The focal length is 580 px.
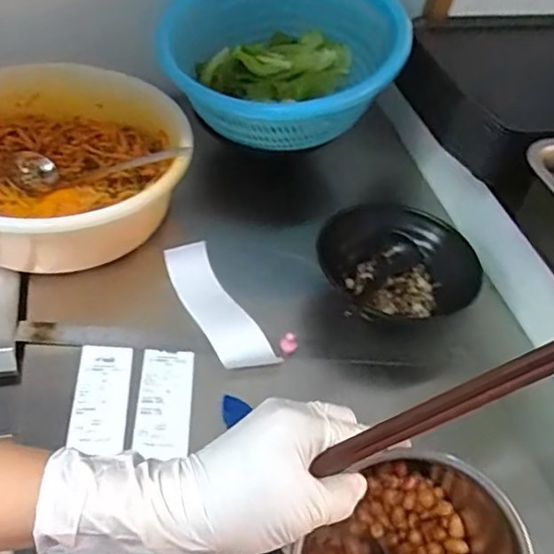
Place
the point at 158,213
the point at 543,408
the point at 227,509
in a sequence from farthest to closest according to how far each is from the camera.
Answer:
the point at 543,408 → the point at 158,213 → the point at 227,509

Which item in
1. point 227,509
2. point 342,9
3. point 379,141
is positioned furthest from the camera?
point 379,141

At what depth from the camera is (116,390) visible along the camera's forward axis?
0.630 metres

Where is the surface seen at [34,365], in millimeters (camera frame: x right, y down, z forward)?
(-328, 118, 767)

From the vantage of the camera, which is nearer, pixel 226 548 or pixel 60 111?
pixel 226 548

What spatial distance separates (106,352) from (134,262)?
16.3 centimetres

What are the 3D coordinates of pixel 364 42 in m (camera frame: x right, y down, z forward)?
(0.141, -0.384, 0.960)

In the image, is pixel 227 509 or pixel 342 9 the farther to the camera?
pixel 342 9

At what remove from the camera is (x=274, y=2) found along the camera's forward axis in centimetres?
91.4

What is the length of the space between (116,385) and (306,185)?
0.577 meters

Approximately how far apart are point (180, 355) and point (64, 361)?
0.703 ft

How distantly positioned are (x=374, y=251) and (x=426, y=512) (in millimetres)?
424

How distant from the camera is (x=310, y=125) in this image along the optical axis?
31.34 inches

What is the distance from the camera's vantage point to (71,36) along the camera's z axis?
1060mm

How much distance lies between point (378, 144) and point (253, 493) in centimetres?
84.7

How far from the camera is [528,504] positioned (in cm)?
65.4

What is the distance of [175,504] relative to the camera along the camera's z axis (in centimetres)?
29.3

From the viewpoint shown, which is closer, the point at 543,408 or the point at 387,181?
the point at 543,408

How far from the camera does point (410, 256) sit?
2.568 ft

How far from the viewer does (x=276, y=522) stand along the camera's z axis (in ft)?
0.967

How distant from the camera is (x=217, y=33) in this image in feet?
3.034

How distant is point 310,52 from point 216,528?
0.797 meters

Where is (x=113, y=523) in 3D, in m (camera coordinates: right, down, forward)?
(-0.081, 0.122, 0.286)
